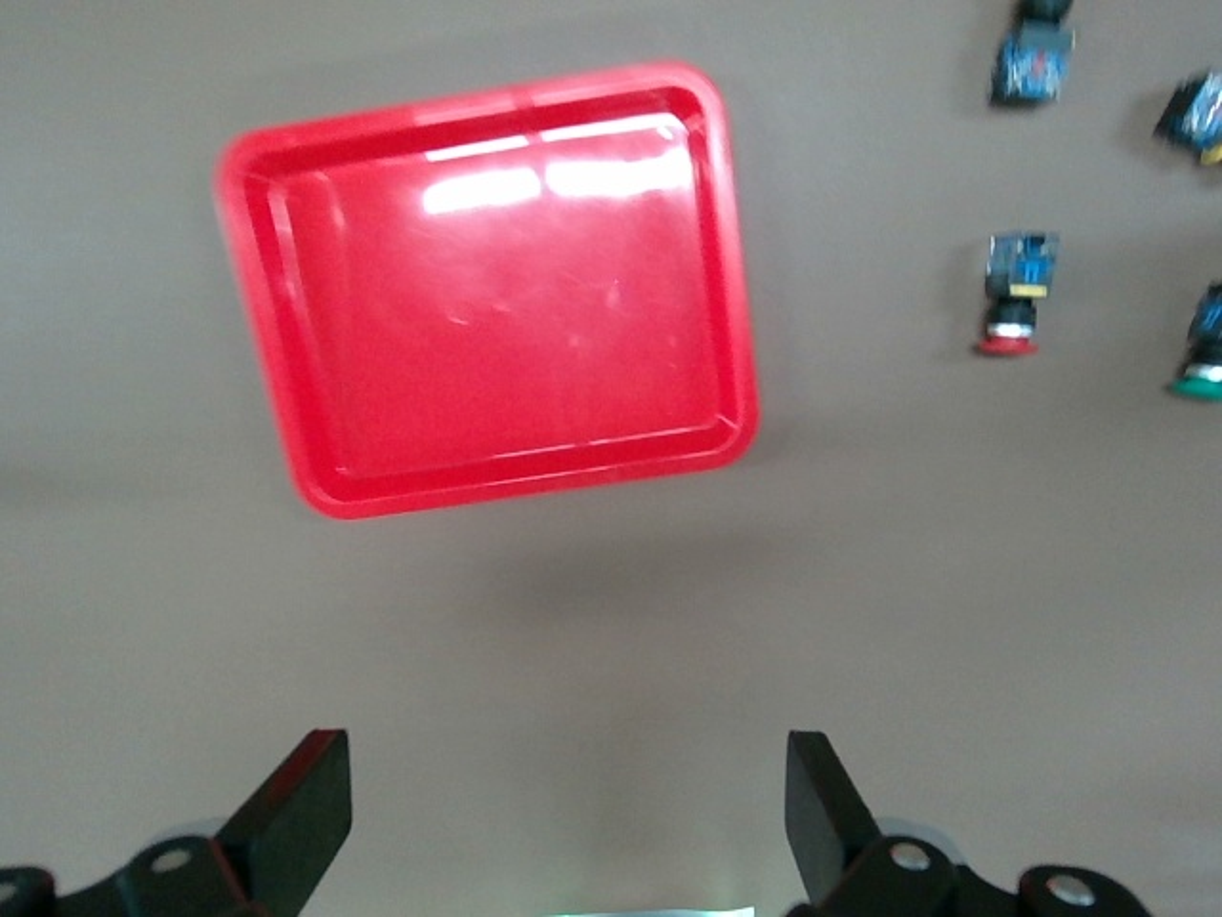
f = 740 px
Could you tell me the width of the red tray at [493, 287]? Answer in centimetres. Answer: 32.7 centimetres
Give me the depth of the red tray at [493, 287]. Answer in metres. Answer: 0.513 metres
